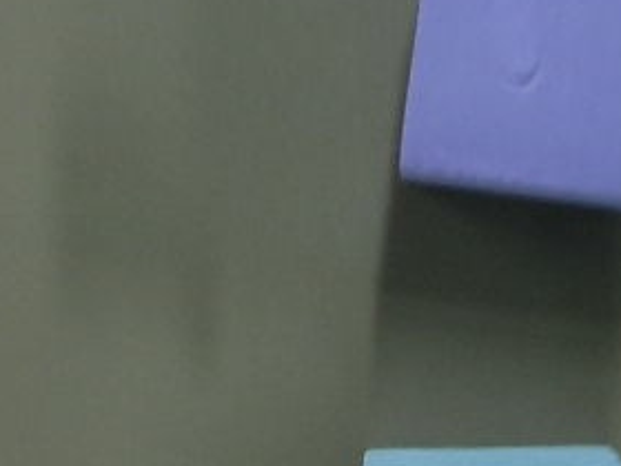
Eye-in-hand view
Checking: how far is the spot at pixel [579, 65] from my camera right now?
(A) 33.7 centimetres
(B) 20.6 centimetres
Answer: B
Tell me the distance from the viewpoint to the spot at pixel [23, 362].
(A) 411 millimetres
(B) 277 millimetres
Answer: B
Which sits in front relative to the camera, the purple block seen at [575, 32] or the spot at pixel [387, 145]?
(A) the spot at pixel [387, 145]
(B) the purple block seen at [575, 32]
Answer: B
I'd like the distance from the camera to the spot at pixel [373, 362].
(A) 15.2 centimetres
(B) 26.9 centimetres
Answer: B
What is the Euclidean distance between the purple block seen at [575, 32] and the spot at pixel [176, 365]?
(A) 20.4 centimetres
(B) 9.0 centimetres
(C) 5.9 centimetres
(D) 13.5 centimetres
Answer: D
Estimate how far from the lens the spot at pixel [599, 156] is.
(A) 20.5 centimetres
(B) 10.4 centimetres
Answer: A
